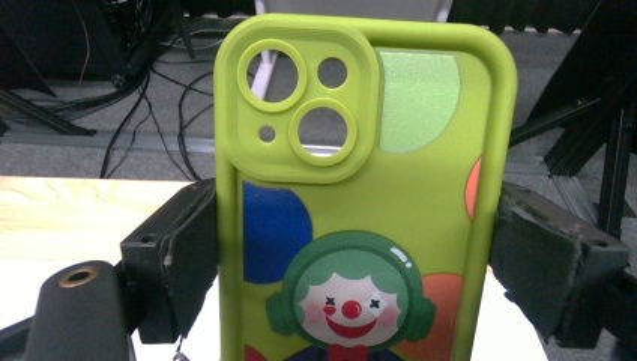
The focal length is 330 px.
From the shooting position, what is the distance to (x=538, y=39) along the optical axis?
5.864 ft

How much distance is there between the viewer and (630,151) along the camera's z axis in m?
0.936

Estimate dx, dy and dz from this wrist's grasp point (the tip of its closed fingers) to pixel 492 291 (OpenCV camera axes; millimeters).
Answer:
(119, 73, 125)

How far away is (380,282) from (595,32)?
43.93 inches

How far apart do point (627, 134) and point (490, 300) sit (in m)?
1.058

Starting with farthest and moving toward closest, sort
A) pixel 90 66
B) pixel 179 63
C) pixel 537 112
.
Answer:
pixel 179 63 → pixel 90 66 → pixel 537 112

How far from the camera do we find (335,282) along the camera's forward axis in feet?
0.280

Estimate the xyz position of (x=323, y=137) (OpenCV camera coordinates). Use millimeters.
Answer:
(25, -167, 1274)

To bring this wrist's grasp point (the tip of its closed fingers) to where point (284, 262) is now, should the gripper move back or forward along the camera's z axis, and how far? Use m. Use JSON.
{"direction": "back", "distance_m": 0.026}

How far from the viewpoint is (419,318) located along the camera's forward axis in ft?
0.289

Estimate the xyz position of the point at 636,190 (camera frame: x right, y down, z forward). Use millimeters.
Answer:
(1131, 34, 1149)

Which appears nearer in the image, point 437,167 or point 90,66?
point 437,167

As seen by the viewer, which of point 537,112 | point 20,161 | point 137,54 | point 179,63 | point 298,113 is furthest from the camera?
point 179,63

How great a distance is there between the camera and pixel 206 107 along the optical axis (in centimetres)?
137.2

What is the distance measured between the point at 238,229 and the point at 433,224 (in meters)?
0.051

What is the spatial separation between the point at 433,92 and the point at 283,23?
1.52 inches

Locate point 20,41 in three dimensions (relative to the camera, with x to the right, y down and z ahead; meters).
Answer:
(-1.076, -0.504, 1.175)

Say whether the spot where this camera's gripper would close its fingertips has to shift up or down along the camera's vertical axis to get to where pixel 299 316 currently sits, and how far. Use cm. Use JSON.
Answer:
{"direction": "down", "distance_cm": 2.9}

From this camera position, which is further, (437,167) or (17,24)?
(17,24)

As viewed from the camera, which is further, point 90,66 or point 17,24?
point 90,66

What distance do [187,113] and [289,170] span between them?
1.403m

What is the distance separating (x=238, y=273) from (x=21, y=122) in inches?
64.97

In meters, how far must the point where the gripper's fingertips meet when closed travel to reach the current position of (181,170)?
1.164

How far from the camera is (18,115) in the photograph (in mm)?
1237

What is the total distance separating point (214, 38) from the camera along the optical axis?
1696mm

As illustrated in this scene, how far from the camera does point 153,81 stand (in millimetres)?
1472

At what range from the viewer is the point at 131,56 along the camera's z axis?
1.421 meters
